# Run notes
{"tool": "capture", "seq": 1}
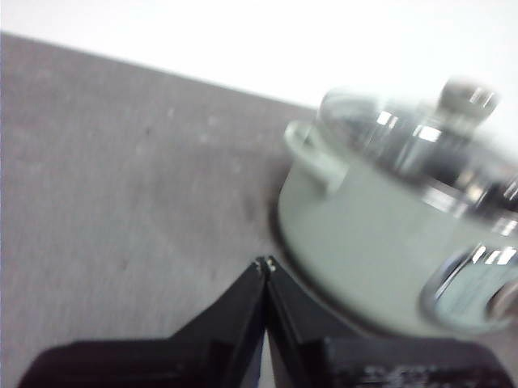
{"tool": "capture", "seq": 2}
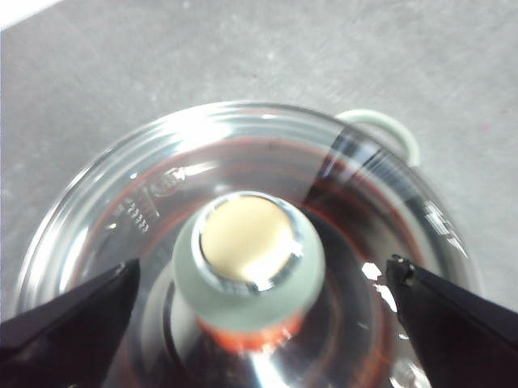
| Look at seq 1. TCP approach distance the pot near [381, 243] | 13.3 cm |
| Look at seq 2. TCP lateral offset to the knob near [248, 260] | 0.6 cm to the left |
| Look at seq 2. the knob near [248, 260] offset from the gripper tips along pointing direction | 1.5 cm |
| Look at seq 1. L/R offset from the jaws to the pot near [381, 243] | 8.8 cm to the right |
